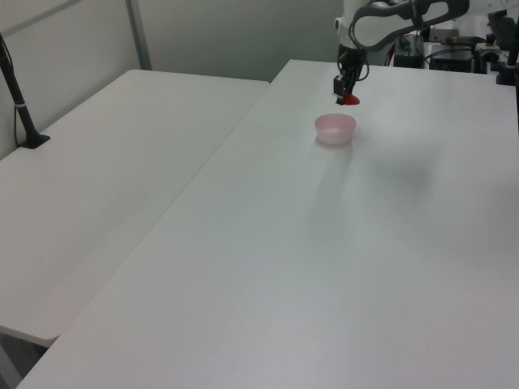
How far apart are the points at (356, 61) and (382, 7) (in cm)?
21.1
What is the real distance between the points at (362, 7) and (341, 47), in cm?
12.6
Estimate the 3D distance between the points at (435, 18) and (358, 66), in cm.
30.2
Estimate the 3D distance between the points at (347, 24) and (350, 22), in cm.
1.1
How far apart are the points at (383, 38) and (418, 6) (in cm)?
10.0
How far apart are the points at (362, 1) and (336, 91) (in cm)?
25.3
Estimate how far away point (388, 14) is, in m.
1.047
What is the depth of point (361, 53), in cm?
126.0
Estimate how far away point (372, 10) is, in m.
1.068
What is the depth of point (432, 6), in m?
0.989
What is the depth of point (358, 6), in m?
1.163
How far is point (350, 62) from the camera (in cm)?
127.6
